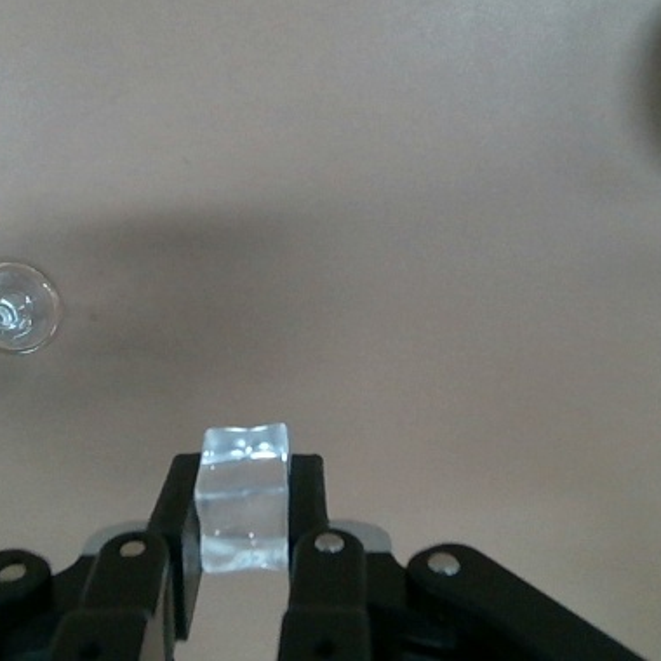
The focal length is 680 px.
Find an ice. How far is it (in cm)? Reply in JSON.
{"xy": [242, 470], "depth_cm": 14.4}
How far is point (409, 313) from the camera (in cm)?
46.8
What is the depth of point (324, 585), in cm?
10.6
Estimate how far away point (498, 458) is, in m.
0.49
